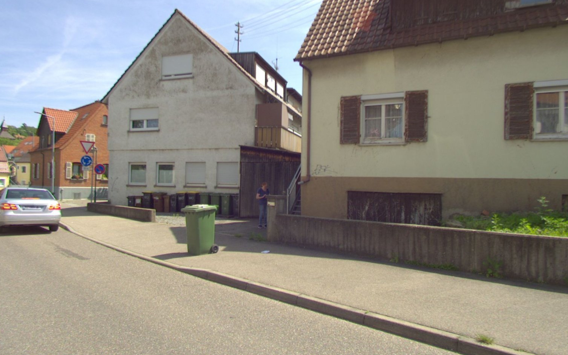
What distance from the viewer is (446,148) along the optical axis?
9.94 m

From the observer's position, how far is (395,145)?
10569mm

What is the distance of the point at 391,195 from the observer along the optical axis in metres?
10.4

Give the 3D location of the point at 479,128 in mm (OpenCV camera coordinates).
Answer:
(4836, -1182, 9678)

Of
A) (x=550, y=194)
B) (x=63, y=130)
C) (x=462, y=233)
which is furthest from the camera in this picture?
(x=63, y=130)

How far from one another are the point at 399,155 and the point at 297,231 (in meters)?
3.57

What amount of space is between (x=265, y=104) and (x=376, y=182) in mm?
11464

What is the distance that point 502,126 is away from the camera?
9473 millimetres

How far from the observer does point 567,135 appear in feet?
29.8

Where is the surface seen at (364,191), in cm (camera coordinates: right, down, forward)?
(225, 38, 1073)

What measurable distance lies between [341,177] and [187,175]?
1146 cm

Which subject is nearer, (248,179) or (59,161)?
(248,179)

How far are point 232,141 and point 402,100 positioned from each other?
34.7ft

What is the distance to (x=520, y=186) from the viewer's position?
9308 mm

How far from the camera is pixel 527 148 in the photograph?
30.4 feet

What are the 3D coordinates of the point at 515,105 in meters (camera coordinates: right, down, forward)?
(5.48, -1.66, 9.32)

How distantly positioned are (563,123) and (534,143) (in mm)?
736

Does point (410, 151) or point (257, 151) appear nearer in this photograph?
point (410, 151)

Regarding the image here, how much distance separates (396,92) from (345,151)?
6.75 ft

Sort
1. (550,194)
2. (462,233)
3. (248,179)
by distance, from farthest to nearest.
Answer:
(248,179)
(550,194)
(462,233)

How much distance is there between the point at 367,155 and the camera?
35.1ft

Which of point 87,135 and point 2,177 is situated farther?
point 2,177

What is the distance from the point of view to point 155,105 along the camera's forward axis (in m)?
20.7
